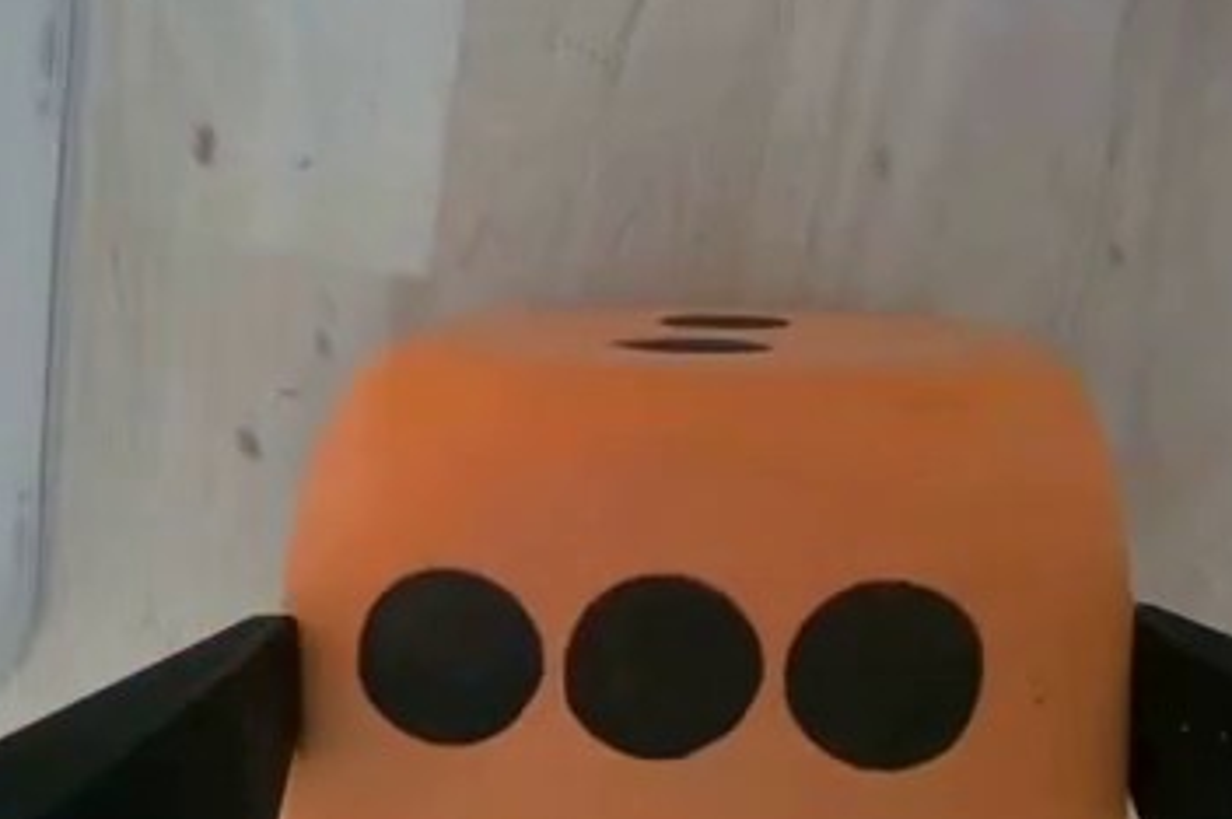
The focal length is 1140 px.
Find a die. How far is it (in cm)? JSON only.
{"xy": [712, 565], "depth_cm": 9.6}
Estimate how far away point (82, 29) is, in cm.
16.1
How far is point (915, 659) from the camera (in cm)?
9.5
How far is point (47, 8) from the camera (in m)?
0.160
